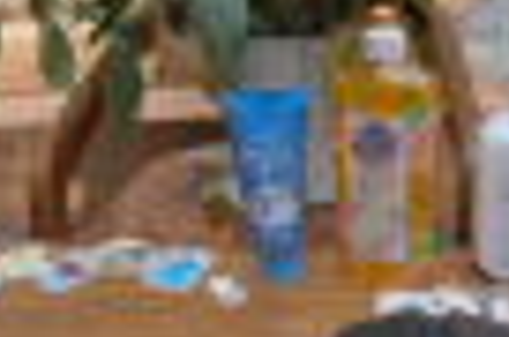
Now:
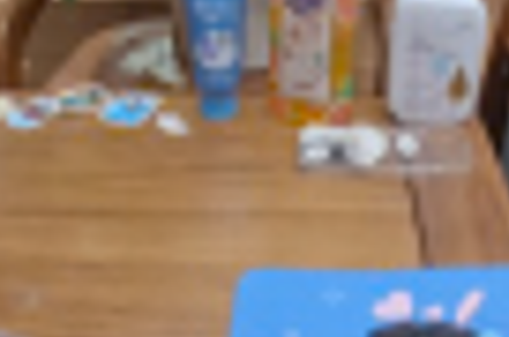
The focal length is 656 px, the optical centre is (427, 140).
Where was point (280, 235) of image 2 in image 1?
out of view
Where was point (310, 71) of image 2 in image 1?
[384, 228]
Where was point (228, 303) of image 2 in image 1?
out of view
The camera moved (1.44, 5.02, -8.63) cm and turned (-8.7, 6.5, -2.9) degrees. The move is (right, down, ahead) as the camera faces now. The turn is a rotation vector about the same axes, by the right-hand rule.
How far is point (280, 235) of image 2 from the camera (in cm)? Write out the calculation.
Match in image 1: out of view, so can't triangulate
Depth ~ 46.5 cm
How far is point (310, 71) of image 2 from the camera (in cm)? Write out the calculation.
Match in image 1: (384, 228)
Lens distortion: small
With the camera's turn undone = (384, 228) rotated by (8.7, -6.5, 2.9) degrees = (307, 124)
Shift in y = 124 - 71 = 53 px
Pixels from centre = 124 - 140 = -16 px
Depth = (focal length * move down - pixels from centre * move ahead) / shift = (656 * 5.02 - (-16) * (-8.63)) / 53 = (3293.12 - 138.08) / 53 = 3155.04 / 53 = 59.5 cm
